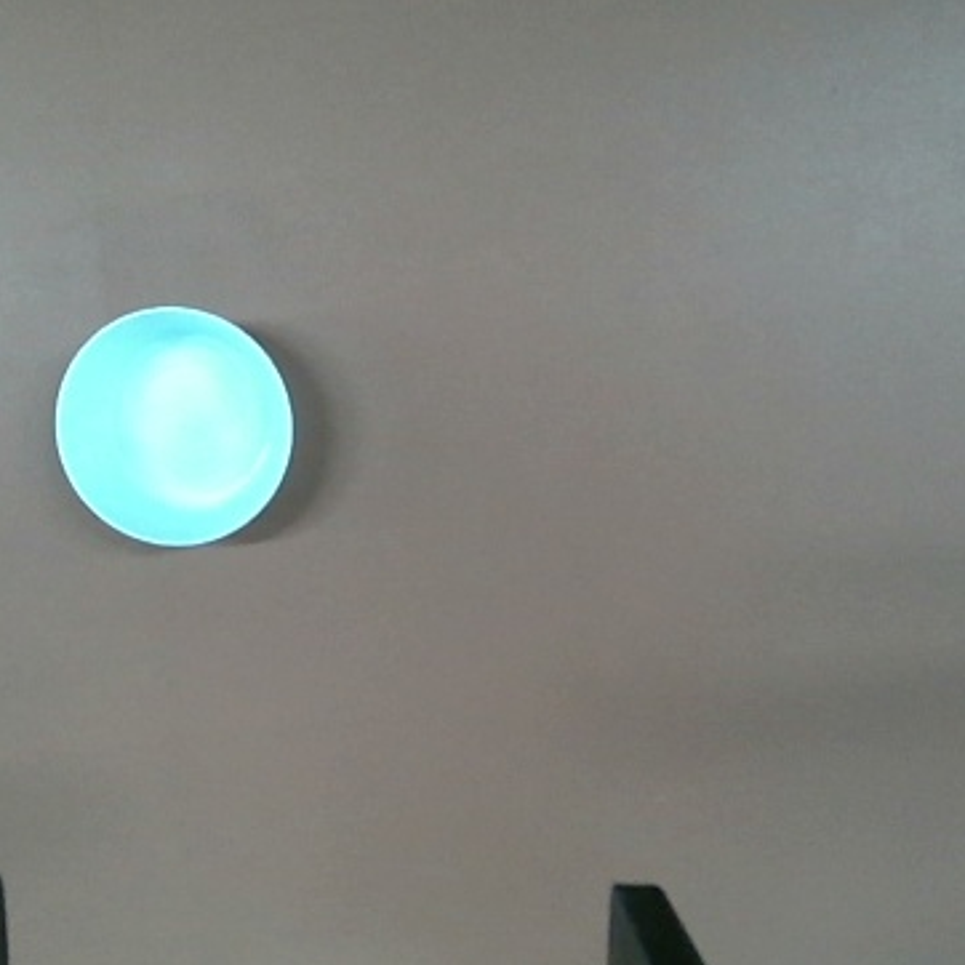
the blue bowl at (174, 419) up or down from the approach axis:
up
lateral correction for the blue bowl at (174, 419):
left
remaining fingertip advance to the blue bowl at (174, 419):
40.5 cm
